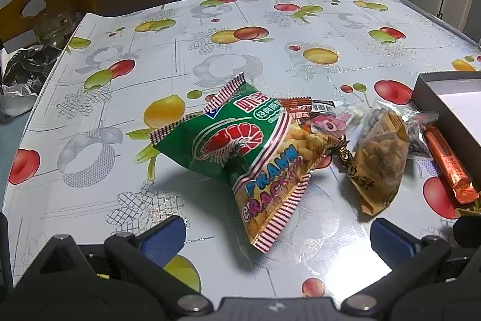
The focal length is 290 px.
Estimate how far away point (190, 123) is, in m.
0.213
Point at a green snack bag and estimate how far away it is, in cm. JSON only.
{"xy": [245, 141], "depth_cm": 19.1}
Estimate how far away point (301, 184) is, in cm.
21.5
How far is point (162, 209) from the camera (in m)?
0.236
